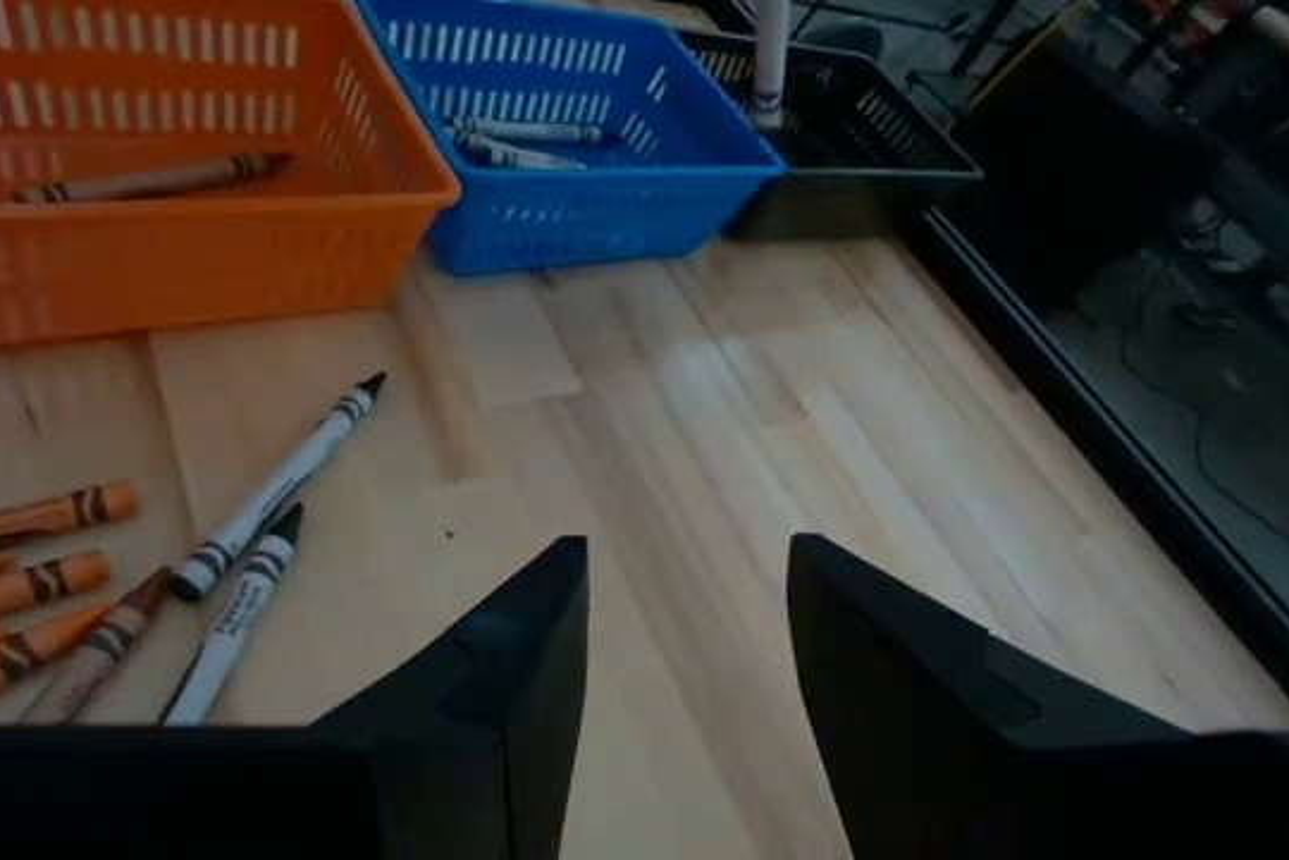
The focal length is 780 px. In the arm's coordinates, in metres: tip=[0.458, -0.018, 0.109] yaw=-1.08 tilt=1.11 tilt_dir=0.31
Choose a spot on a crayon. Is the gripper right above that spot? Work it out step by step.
Crayon: pixel (216, 553)
Where the gripper would land: (495, 796)
Offset right in the picture ≈ -0.081 m
Offset up in the picture ≈ 0.046 m
Picture right, in the arm's axes = (cos(yaw), sin(yaw)) = (cos(-1.08), sin(-1.08)) = (0.471, -0.882)
Picture up, in the arm's axes = (-sin(yaw), cos(yaw)) = (0.882, 0.471)
Move = offset right × picture right + offset up × picture up = -0.081 × (0.471, -0.882) + 0.046 × (0.882, 0.471) = (0.002, 0.093) m
Target = tip + move = (0.458, -0.018) + (0.002, 0.093) = (0.460, 0.075) m
Length of the move = √(0.002² + 0.093²) = 0.093 m
Lined up (within 0.02 m)? 0.093 ≥ 0.02, so no
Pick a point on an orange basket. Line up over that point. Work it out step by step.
Orange basket: pixel (10, 94)
Where the gripper would land: (495, 796)
Offset right in the picture ≈ -0.185 m
Offset up in the picture ≈ 0.182 m
Picture right, in the arm's axes = (cos(yaw), sin(yaw)) = (cos(-1.08), sin(-1.08)) = (0.471, -0.882)
Picture up, in the arm's axes = (-sin(yaw), cos(yaw)) = (0.882, 0.471)
Move = offset right × picture right + offset up × picture up = -0.185 × (0.471, -0.882) + 0.182 × (0.882, 0.471) = (0.073, 0.249) m
Target = tip + move = (0.458, -0.018) + (0.073, 0.249) = (0.531, 0.231) m
Length of the move = √(0.073² + 0.249²) = 0.259 m
Lined up to begin with (within 0.02 m)? 0.259 ≥ 0.02, so no
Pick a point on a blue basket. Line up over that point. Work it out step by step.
Blue basket: pixel (497, 60)
Where the gripper would land: (495, 796)
Offset right in the picture ≈ -0.042 m
Offset up in the picture ≈ 0.287 m
Picture right, in the arm's axes = (cos(yaw), sin(yaw)) = (cos(-1.08), sin(-1.08)) = (0.471, -0.882)
Picture up, in the arm's axes = (-sin(yaw), cos(yaw)) = (0.882, 0.471)
Move = offset right × picture right + offset up × picture up = -0.042 × (0.471, -0.882) + 0.287 × (0.882, 0.471) = (0.233, 0.172) m
Target = tip + move = (0.458, -0.018) + (0.233, 0.172) = (0.691, 0.154) m
Length of the move = √(0.233² + 0.172²) = 0.290 m
Lined up to begin with (within 0.02 m)? 0.290 ≥ 0.02, so no
